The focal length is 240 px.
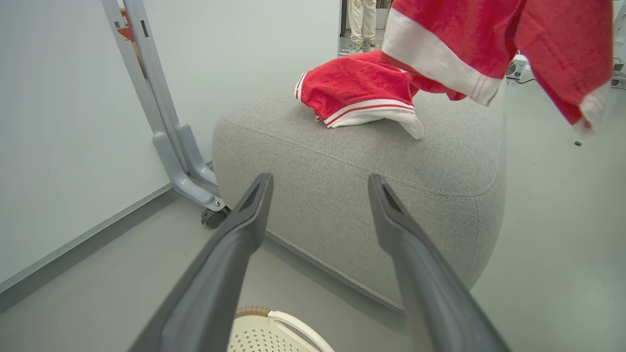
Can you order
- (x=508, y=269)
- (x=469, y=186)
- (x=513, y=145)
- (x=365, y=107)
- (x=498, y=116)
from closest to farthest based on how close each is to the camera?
(x=469, y=186), (x=365, y=107), (x=498, y=116), (x=508, y=269), (x=513, y=145)

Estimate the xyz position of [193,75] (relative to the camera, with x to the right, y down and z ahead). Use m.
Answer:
(-0.338, -0.264, 0.675)

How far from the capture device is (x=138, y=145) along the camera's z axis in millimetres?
607

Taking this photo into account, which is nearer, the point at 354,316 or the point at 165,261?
the point at 354,316

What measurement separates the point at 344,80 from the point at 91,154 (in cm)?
58.0

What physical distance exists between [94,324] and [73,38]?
573 mm

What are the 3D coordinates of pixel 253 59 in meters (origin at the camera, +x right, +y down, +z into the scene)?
(-0.208, -0.383, 0.841)

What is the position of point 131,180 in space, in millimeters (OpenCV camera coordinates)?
(-475, 33, 614)

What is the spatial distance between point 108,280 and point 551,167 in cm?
147.8

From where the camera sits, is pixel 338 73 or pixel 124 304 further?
pixel 124 304

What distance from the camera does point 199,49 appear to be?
26.22 inches

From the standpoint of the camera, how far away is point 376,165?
339 millimetres

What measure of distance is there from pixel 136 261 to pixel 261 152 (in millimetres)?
454

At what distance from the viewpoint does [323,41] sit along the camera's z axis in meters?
1.180

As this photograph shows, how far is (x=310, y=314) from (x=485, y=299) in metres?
0.383

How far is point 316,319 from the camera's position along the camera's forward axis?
47.5 cm

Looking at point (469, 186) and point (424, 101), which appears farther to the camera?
point (424, 101)

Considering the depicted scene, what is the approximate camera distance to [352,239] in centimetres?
36.8

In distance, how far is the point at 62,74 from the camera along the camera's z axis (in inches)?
17.36

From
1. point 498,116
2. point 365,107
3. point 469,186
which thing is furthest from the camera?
point 498,116

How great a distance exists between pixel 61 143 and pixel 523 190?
4.212 ft

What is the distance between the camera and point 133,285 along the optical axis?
0.523 metres

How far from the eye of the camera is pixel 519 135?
42.54 inches
